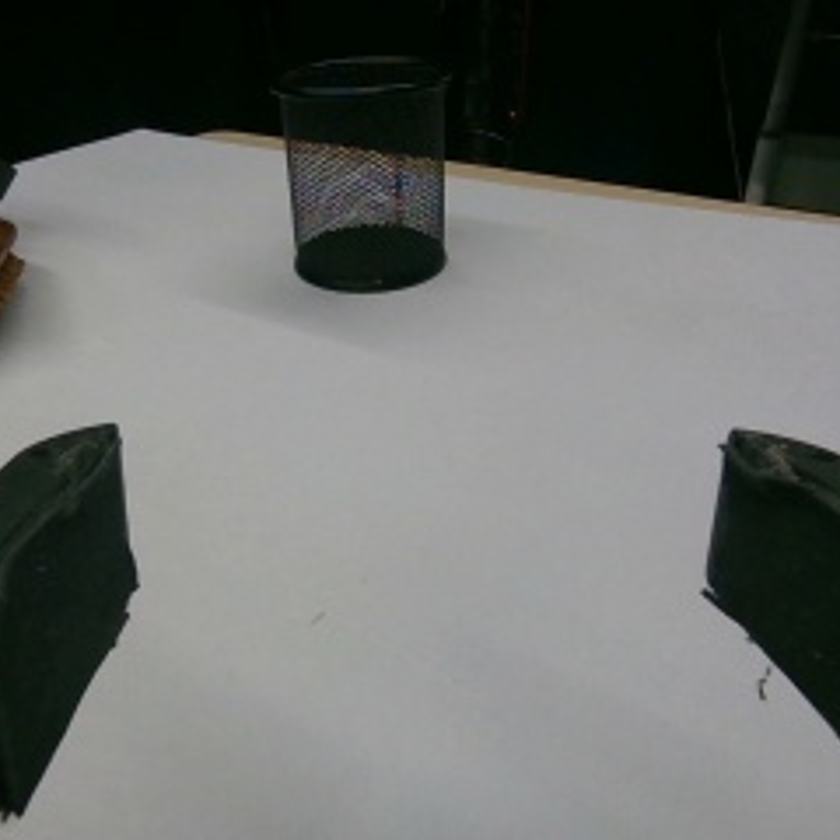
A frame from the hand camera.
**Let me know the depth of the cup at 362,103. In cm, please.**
34

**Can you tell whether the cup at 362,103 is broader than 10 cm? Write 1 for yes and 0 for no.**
0

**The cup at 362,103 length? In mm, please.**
124

